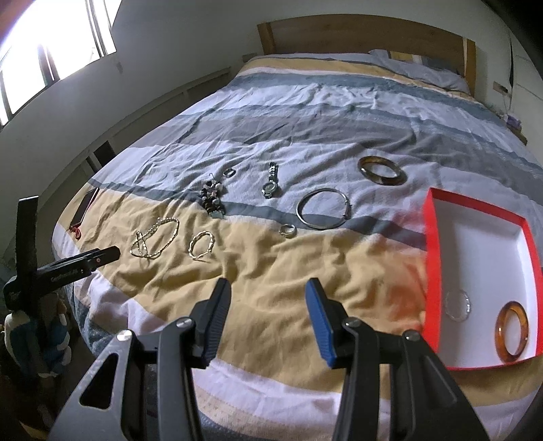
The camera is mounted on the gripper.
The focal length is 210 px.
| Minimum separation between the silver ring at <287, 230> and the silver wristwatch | 61mm |
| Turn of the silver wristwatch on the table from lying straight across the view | 81 deg |
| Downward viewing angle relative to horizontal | 47 deg |
